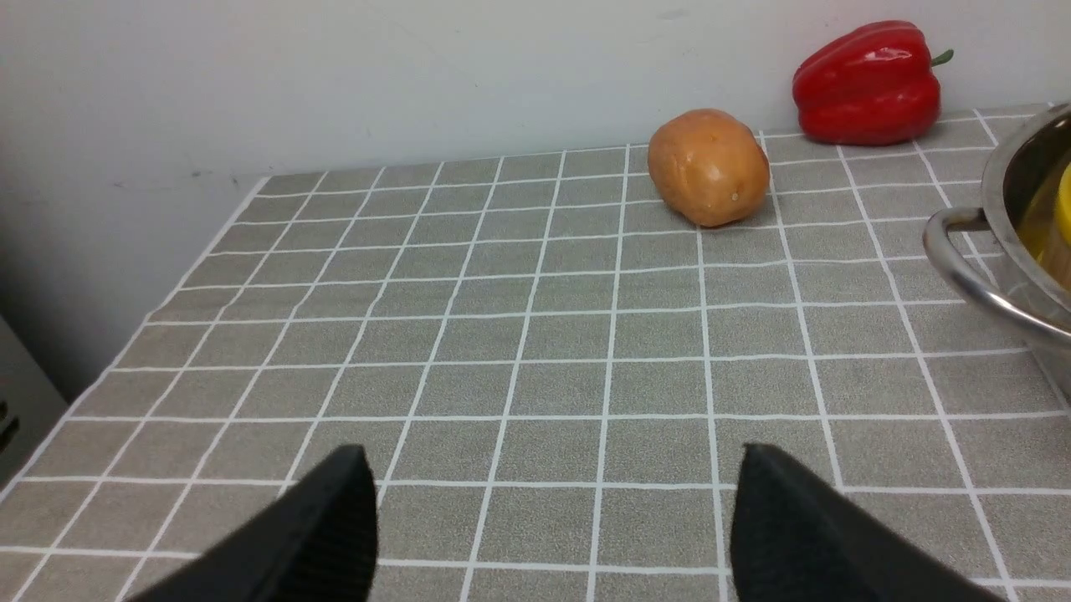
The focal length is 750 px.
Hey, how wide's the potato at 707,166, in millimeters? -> 62
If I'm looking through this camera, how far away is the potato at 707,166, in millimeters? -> 426
